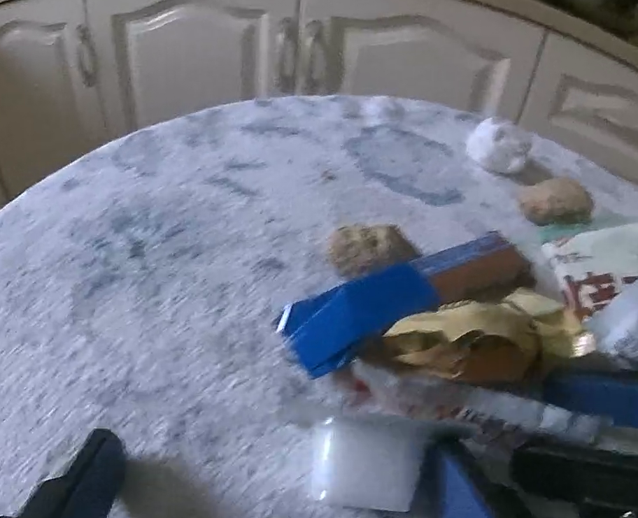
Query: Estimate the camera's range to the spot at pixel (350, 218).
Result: Approximately 19.9 cm
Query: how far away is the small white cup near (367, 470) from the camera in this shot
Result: Approximately 10.5 cm
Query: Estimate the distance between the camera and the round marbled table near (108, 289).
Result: Approximately 15.6 cm
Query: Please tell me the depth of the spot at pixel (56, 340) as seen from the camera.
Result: Approximately 13.7 cm
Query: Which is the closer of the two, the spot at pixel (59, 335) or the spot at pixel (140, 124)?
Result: The spot at pixel (59, 335)
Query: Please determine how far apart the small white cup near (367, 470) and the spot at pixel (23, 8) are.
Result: Approximately 99.1 cm
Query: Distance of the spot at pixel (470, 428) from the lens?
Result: Approximately 11.2 cm
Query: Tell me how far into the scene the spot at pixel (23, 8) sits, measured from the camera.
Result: Approximately 63.9 cm
